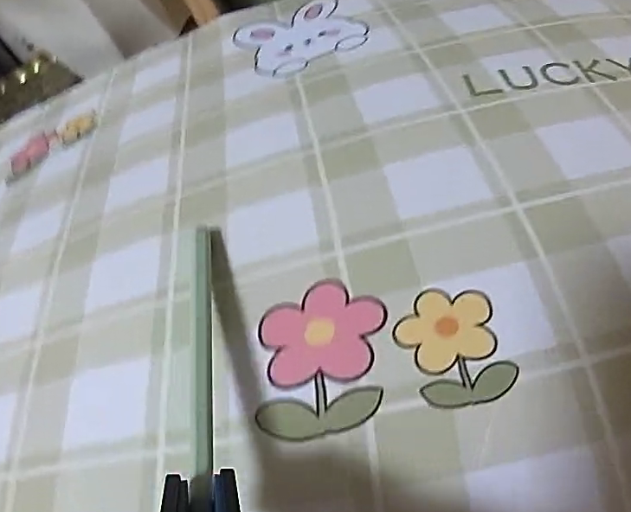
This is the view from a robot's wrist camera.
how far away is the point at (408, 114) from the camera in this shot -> 8.9 inches
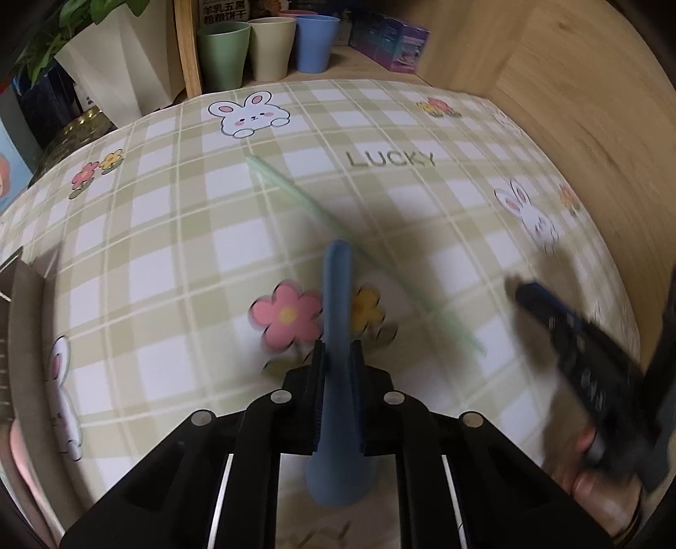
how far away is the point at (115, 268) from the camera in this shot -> 5.2 inches
